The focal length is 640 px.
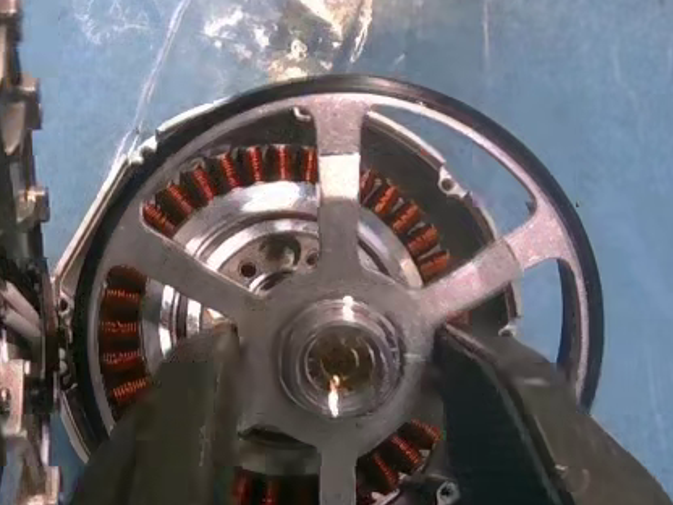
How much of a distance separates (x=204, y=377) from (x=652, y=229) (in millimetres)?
182

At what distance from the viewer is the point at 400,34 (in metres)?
0.235

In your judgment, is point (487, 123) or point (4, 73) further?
point (487, 123)

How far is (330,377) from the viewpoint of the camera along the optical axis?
9.5 centimetres

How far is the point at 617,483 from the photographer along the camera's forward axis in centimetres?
6.4

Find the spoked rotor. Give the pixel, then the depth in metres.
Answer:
(338,355), 0.095 metres

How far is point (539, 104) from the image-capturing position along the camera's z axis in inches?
9.16

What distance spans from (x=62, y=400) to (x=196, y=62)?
132 millimetres

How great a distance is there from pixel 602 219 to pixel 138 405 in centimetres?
17.7

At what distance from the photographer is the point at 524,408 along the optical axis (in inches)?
2.82

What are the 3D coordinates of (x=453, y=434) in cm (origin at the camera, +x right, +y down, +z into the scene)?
(1.6, 2.5, 8.6)

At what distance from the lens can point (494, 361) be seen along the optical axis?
8.0cm

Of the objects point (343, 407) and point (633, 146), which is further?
point (633, 146)

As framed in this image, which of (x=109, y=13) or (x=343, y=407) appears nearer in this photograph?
(x=343, y=407)

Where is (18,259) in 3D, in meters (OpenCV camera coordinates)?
(-0.047, 0.001, 0.090)

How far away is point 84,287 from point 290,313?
3.8 centimetres

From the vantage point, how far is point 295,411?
9.6 centimetres

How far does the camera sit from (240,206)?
110 millimetres
